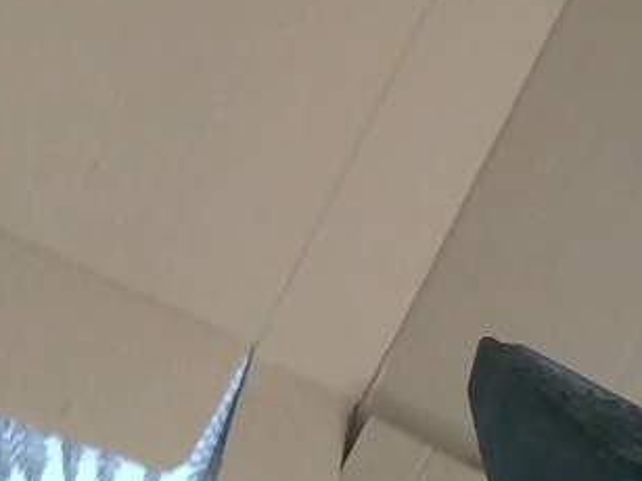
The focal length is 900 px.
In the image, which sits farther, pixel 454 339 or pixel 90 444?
pixel 454 339

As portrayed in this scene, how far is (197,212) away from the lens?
339 millimetres

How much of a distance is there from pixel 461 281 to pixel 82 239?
167 millimetres

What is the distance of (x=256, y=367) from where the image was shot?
0.359 m

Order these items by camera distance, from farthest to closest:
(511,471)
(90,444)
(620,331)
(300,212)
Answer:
1. (620,331)
2. (300,212)
3. (90,444)
4. (511,471)

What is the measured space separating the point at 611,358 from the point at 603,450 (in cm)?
31.1

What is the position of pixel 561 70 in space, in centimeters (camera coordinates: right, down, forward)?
(10.2, -7.3, 40.0)

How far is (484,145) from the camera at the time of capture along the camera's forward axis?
0.395 m

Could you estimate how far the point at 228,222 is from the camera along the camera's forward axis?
1.137 ft

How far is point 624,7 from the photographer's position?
40.2cm

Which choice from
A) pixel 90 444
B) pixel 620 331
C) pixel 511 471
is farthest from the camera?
pixel 620 331

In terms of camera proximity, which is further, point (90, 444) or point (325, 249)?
point (325, 249)

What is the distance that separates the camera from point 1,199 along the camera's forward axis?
293mm

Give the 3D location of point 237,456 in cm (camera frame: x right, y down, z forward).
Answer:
(-3.4, 8.5, 35.2)

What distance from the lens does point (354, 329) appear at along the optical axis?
0.387m

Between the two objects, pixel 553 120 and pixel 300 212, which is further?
pixel 553 120

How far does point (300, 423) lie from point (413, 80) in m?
0.148

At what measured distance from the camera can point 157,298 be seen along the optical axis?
1.082ft

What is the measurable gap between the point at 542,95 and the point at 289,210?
12.5 centimetres

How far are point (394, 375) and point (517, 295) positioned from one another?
0.064 m

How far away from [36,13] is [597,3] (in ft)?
0.787

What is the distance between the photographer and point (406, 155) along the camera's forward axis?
14.93 inches

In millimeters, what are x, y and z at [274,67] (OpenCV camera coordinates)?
(-18, -65, 340)
